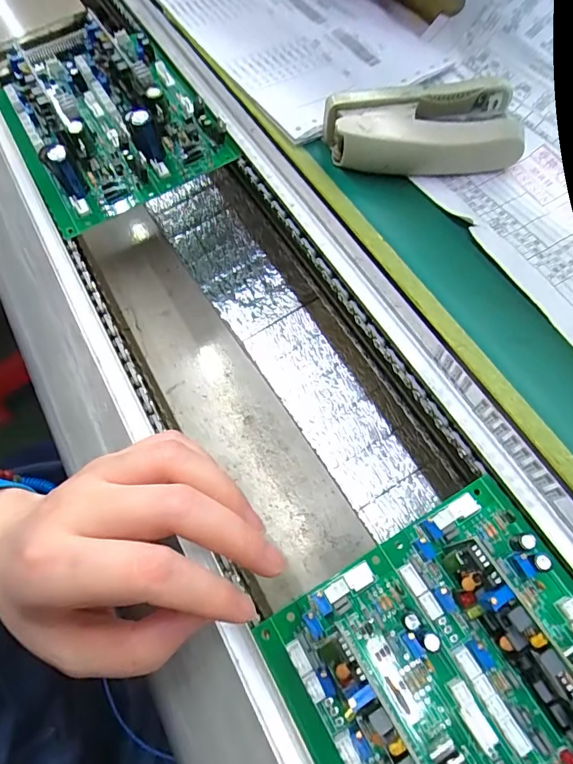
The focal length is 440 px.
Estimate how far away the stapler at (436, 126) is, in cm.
27.7
